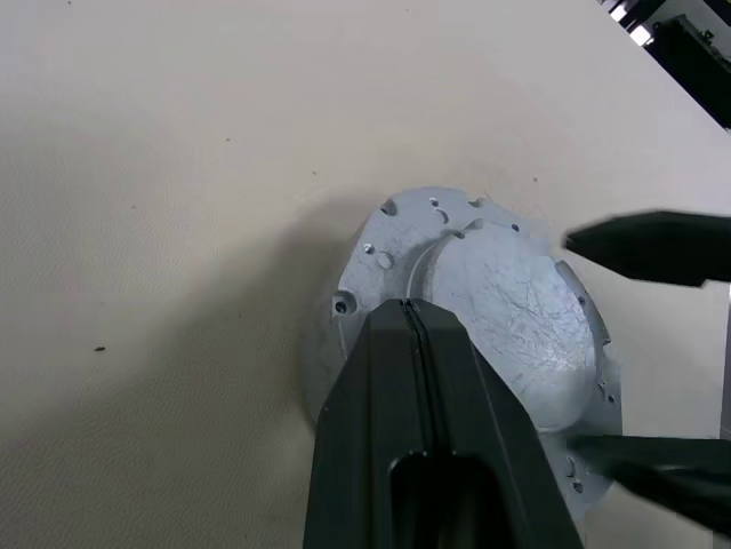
Operator: If I drew a straight line from the spot at pixel (210, 310) to the spot at pixel (466, 214), how long would it be?
[A] 1.1 inches
[B] 3.1 inches
[C] 1.8 inches
Robot: B
Operator: From where this photo was taken, how far away is the spot at pixel (689, 477)?
[A] 4.0 inches
[B] 2.2 inches
Robot: A
Operator: Estimate depth: the spot at pixel (403, 289).
[A] 4.5 inches
[B] 6.9 inches
[C] 10.6 inches
Robot: A
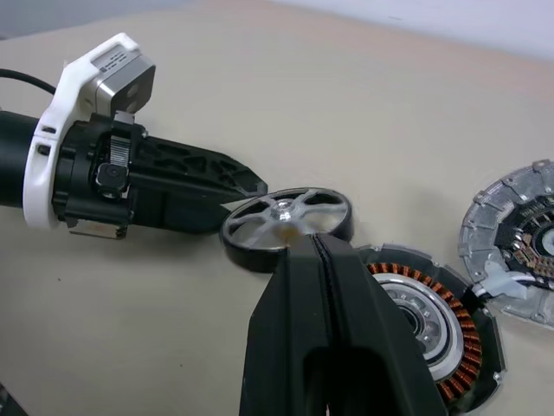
Operator: If I drew a straight line from the spot at pixel (319, 286) to the spot at pixel (532, 186), how long would it be?
[A] 3.2 inches
[B] 1.6 inches
[C] 6.5 inches
[D] 12.9 inches
Robot: C
Operator: From where this photo was taken, how far away is the spot at pixel (248, 216)?
[A] 11.2 inches
[B] 3.5 inches
[C] 7.6 inches
[D] 5.1 inches
Robot: C
Operator: Estimate depth: the spot at pixel (532, 186).
[A] 23.2 inches
[B] 3.7 inches
[C] 12.6 inches
[D] 6.8 inches
Robot: D
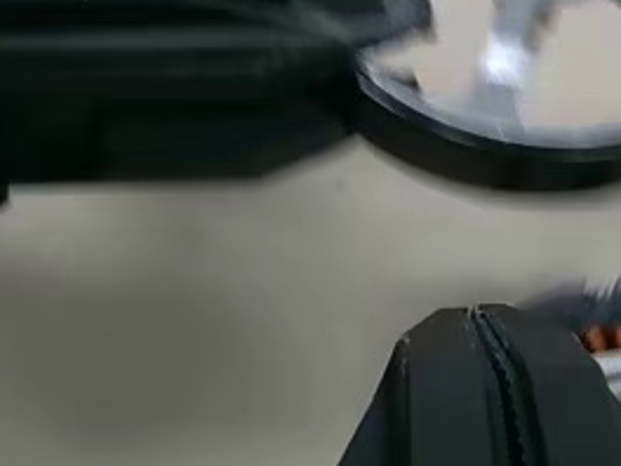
Operator: If I drew a straight line from the spot at pixel (76, 147) to the spot at pixel (179, 52), how long would it be?
[A] 0.9 inches
[B] 1.3 inches
[C] 1.9 inches
[D] 2.8 inches
Robot: B
Operator: From where this photo was taken, how far away is the spot at pixel (619, 184)?
[A] 2.1 inches
[B] 3.3 inches
[C] 5.3 inches
[D] 1.3 inches
Robot: C
Operator: Estimate depth: the spot at pixel (179, 52).
[A] 4.7 inches
[B] 19.1 inches
[C] 38.4 inches
[D] 9.5 inches
Robot: A
